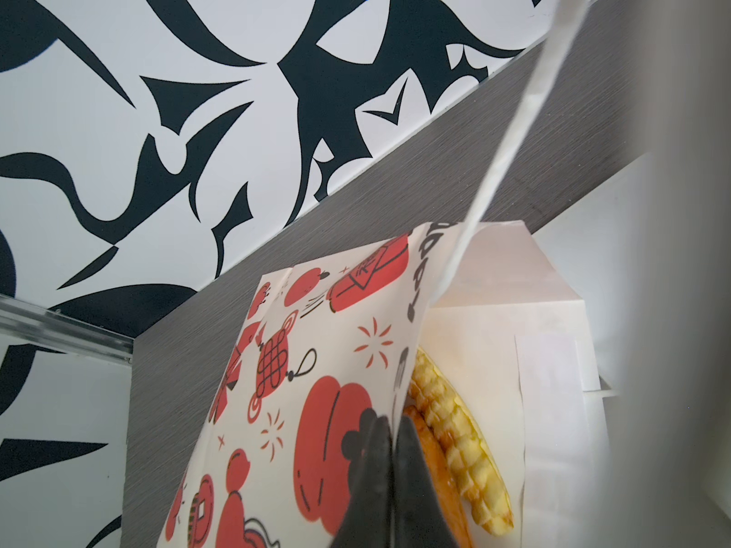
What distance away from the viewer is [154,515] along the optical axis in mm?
375

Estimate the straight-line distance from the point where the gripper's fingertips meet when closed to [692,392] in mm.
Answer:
270

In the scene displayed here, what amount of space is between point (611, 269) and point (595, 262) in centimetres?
1.4

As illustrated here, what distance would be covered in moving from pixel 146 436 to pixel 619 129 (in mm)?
696

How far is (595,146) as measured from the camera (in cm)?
33.9

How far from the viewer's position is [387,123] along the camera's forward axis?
0.49m

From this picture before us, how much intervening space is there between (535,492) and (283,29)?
50.5 centimetres

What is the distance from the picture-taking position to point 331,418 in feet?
0.39

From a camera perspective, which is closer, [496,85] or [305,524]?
[305,524]

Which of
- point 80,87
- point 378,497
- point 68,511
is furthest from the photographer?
point 68,511

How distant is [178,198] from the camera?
0.46 metres

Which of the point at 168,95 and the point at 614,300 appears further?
the point at 168,95

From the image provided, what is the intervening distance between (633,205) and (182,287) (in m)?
0.65

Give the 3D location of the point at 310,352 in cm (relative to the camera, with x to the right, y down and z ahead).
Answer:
(-2.5, 3.4, 14.6)

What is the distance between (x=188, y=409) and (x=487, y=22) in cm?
67.6

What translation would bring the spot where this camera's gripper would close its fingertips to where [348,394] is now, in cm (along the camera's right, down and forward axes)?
(-1.3, -0.5, 2.2)

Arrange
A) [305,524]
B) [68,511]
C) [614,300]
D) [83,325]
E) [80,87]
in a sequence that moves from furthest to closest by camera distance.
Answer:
1. [83,325]
2. [68,511]
3. [80,87]
4. [614,300]
5. [305,524]

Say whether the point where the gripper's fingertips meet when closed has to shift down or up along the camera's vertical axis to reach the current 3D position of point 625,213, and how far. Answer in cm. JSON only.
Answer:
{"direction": "up", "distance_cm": 10.5}

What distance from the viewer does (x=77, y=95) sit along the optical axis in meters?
0.35

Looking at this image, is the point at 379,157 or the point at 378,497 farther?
the point at 379,157

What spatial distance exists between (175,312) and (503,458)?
0.52 meters

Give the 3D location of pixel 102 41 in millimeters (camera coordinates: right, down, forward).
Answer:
(-269, -224, 328)

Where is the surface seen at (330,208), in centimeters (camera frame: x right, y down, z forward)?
(-5.3, -9.9, 49.0)

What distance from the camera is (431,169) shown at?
0.44 m

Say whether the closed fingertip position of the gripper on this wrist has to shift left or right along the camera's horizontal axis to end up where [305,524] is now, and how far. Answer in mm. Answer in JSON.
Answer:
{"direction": "left", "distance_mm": 27}

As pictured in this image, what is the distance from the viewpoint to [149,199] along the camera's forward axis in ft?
1.46

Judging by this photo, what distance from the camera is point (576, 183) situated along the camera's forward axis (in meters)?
0.33
